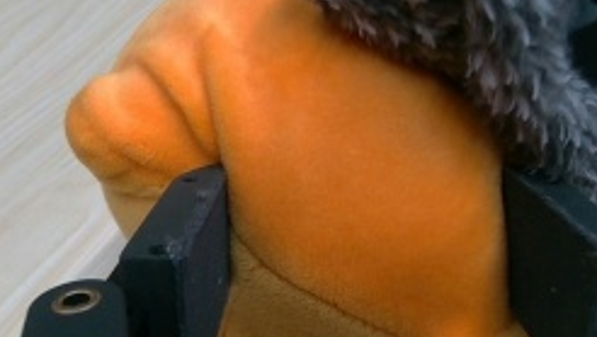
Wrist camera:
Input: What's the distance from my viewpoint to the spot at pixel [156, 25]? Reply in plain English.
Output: The picture puts the spot at pixel [156, 25] at a depth of 0.103 m.
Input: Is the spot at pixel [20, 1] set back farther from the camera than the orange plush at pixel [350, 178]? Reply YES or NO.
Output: YES
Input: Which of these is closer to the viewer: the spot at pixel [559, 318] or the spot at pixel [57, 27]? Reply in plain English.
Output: Out of the spot at pixel [559, 318] and the spot at pixel [57, 27], closest to the camera is the spot at pixel [559, 318].
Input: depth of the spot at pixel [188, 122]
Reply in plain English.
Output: The camera is separated from the spot at pixel [188, 122] by 0.096 m.
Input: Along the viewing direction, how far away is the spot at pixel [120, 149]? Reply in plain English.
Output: From the viewpoint of this photo, the spot at pixel [120, 149] is 0.098 m away.
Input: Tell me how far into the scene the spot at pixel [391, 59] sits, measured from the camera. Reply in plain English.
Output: The range from the camera to the spot at pixel [391, 59] is 0.088 m.
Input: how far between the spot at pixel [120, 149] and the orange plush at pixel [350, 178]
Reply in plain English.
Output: A string stretched from the spot at pixel [120, 149] to the orange plush at pixel [350, 178] would measure 0.043 m.
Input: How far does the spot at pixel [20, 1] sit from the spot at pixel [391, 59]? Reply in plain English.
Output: The estimated distance from the spot at pixel [20, 1] to the spot at pixel [391, 59] is 0.342 m.
